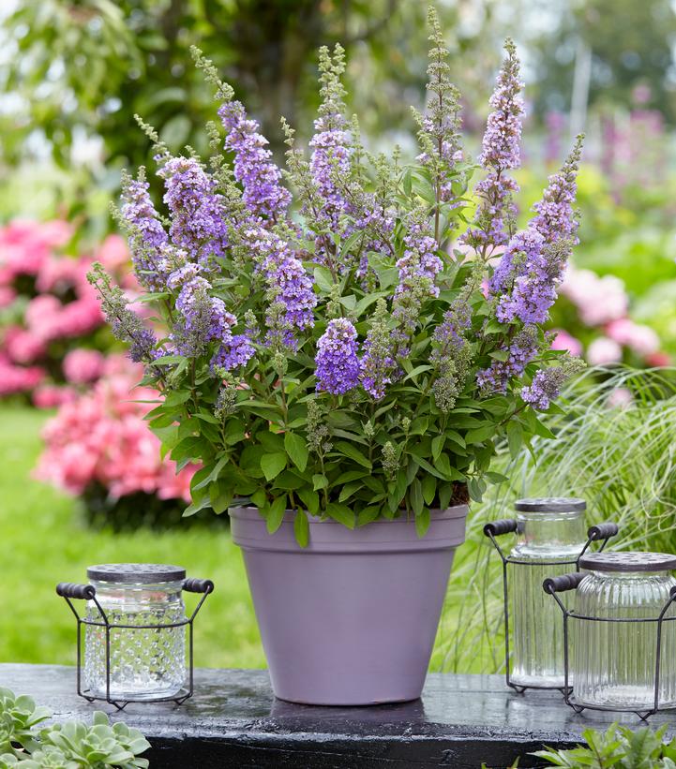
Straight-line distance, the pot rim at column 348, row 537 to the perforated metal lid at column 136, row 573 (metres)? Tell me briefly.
Approximately 0.23 m.
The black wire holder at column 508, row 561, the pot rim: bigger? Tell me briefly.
The pot rim wins.
